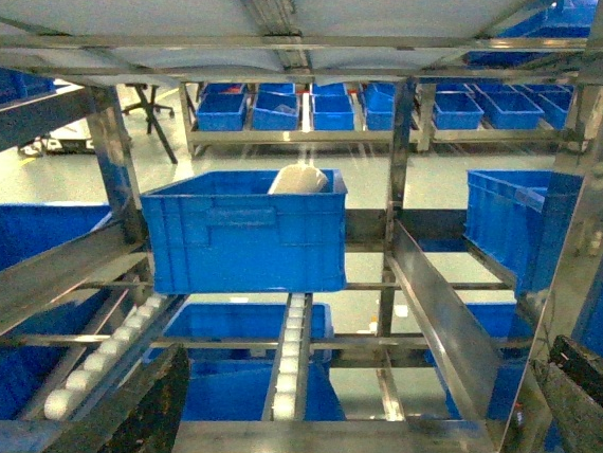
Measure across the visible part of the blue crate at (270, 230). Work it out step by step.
Real size ≈ 30.0 cm
Edge pixels: (150, 232), (344, 230)
Size in the image = √((344 − 150)² + (232 − 230)²) = 194 px
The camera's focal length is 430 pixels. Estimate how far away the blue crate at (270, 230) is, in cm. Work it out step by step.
Distance = focal length × real size ÷ size in the image = 430 × 30.0 ÷ 194 = 66.5 cm
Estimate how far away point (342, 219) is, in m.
0.658
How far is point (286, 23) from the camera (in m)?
0.390
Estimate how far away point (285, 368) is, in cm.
51.2
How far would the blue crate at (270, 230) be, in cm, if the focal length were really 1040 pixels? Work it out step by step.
Distance = focal length × real size ÷ size in the image = 1040 × 30.0 ÷ 194 = 160.8 cm
